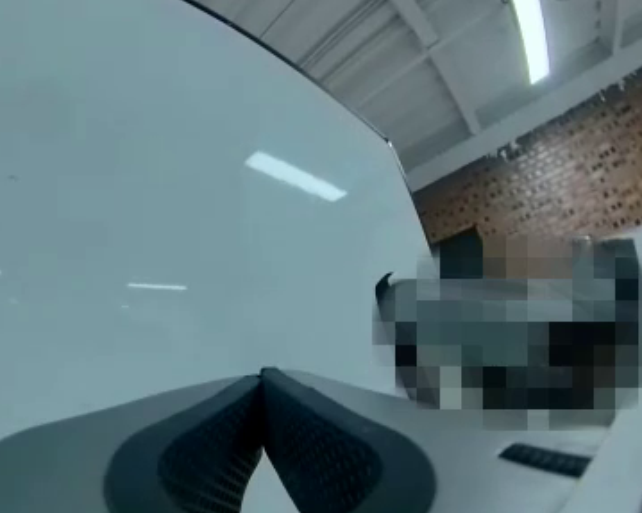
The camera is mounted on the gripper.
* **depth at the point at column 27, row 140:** 0.089m
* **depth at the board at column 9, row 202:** 0.079m
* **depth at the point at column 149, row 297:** 0.130m
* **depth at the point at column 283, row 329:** 0.203m
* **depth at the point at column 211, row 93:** 0.229m
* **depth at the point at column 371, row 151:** 0.539m
